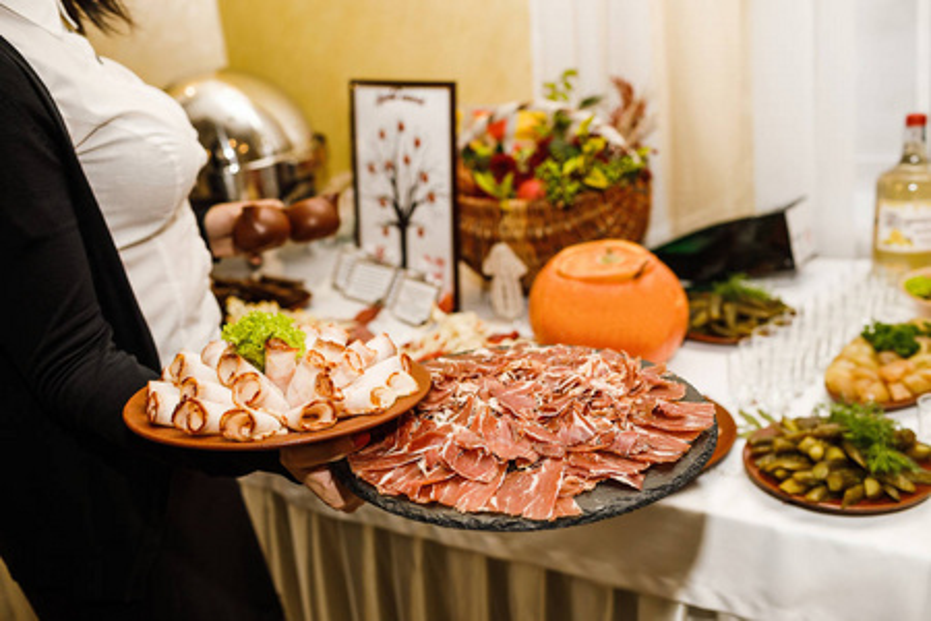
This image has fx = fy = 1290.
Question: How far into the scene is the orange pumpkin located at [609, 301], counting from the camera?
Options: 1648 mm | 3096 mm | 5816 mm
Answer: 1648 mm

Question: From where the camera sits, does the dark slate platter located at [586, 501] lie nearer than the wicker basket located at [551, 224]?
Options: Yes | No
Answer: Yes

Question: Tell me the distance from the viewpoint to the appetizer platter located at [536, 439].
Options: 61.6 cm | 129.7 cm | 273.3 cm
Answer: 129.7 cm

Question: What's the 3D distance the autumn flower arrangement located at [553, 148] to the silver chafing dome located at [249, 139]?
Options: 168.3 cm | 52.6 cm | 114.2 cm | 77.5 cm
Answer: 52.6 cm

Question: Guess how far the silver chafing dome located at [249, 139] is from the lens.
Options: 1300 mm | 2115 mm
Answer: 2115 mm

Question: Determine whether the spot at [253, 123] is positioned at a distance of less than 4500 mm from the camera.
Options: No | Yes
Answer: Yes

